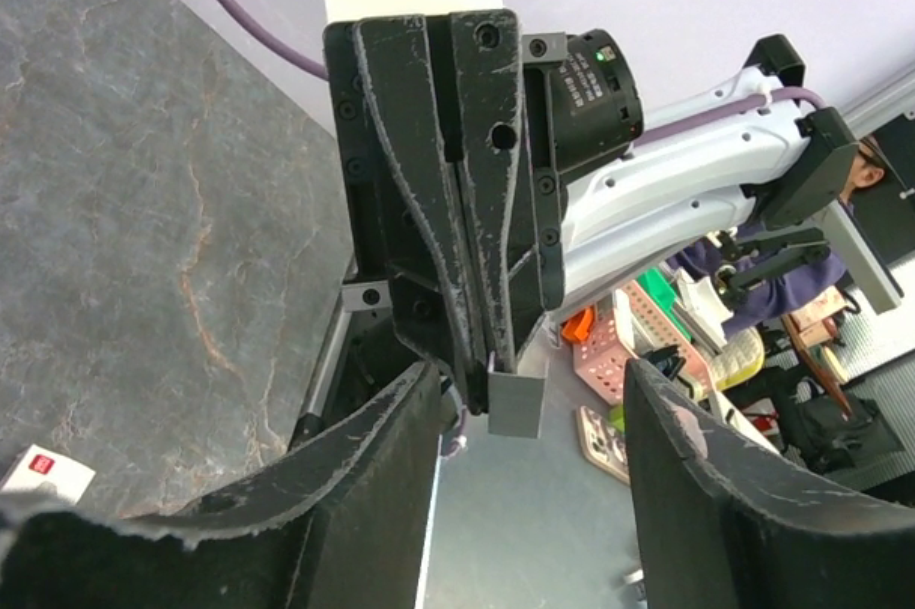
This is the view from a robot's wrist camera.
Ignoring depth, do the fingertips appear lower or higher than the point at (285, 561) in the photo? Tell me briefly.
The fingertips are higher in the photo.

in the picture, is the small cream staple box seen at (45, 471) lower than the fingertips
Yes.

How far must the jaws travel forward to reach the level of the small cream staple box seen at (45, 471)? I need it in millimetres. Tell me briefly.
47 millimeters from the fingertips.

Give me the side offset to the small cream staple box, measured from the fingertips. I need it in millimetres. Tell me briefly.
Just about 227 millimeters to the left.

